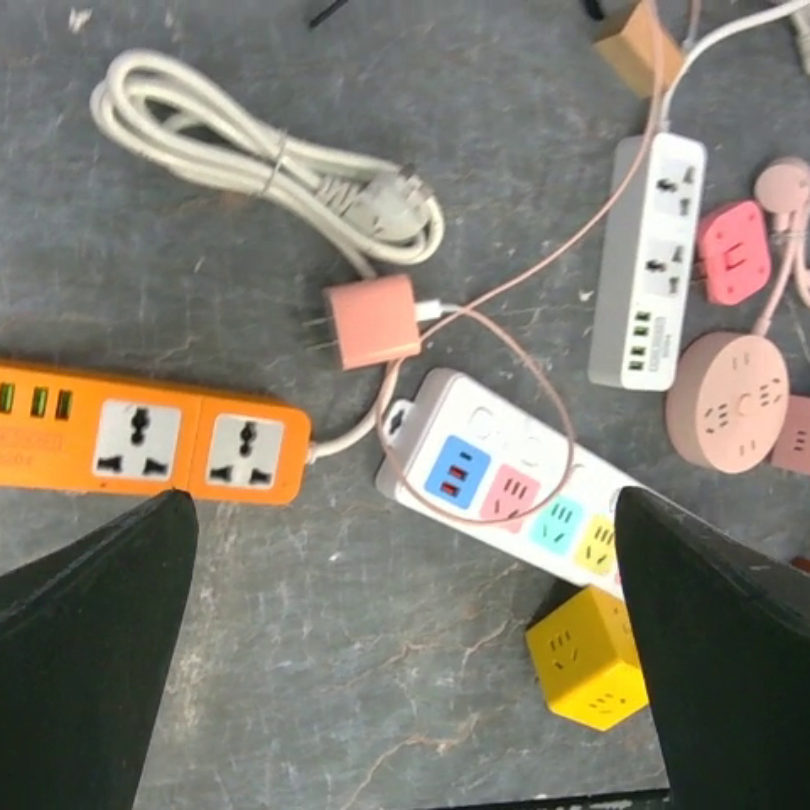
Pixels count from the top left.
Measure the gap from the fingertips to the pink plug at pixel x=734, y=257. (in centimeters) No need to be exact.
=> About 45 cm.
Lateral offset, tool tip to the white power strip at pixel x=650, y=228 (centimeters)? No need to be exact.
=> 15 cm to the right, approximately.
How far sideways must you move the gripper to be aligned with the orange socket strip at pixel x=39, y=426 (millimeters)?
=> Should be 152 mm to the left.
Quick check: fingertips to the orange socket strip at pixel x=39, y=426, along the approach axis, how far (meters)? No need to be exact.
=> Approximately 0.11 m.
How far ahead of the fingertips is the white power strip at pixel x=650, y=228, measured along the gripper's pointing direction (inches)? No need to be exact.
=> Approximately 11 in.
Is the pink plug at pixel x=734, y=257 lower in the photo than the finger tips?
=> No.
